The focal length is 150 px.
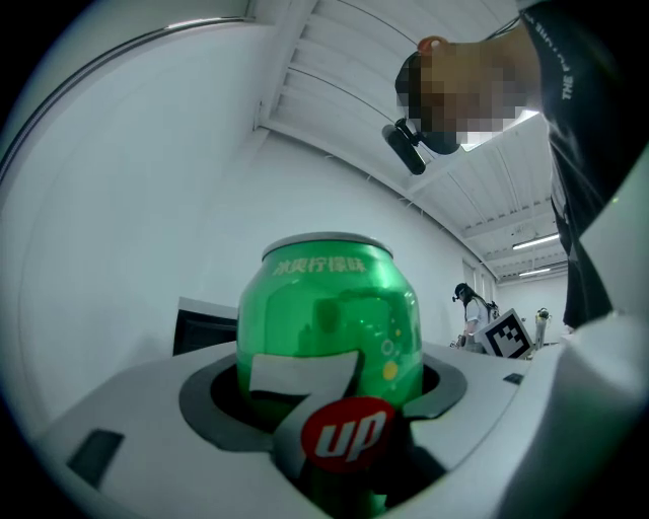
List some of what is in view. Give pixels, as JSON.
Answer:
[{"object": "green drink can", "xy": [330, 324]}]

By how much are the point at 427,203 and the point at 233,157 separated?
8.325 feet

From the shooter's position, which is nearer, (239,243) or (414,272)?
(239,243)

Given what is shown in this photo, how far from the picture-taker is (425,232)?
2.100 metres

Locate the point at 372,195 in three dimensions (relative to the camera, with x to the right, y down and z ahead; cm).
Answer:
(58.9, -80.8, 176.6)

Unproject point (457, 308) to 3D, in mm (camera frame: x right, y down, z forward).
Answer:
(2369, 865, 2164)

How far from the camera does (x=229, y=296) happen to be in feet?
3.102

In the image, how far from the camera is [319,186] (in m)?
1.470

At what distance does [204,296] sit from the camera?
859 millimetres

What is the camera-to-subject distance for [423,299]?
1778 mm

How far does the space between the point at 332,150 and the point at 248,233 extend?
125.0 cm

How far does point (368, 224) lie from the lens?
162.6 cm

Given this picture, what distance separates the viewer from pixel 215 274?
3.048ft

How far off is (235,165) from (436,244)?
9.415ft

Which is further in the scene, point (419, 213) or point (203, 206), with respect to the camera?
point (419, 213)

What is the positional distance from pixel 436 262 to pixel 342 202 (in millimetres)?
1758

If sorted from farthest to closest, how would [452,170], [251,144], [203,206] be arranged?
1. [452,170]
2. [251,144]
3. [203,206]

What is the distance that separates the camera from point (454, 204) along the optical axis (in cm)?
195.2
